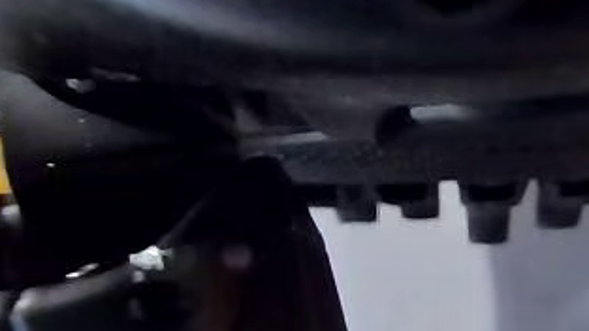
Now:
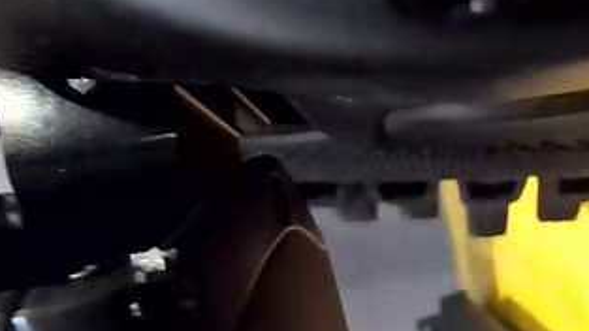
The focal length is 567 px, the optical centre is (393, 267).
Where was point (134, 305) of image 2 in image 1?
on the gripper
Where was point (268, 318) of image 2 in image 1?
on the gripper
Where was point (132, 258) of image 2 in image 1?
on the gripper
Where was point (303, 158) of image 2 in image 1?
on the gripper
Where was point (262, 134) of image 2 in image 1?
on the gripper
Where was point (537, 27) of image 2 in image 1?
on the gripper
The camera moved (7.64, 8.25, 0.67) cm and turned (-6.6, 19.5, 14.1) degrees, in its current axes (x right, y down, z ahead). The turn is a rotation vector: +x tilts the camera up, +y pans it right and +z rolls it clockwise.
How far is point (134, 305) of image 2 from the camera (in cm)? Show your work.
Match in image 1: it moves with the camera, so can't triangulate
Depth ≈ 4.6 cm
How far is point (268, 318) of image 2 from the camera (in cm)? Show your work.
Match in image 1: it moves with the camera, so can't triangulate
Depth ≈ 6.0 cm
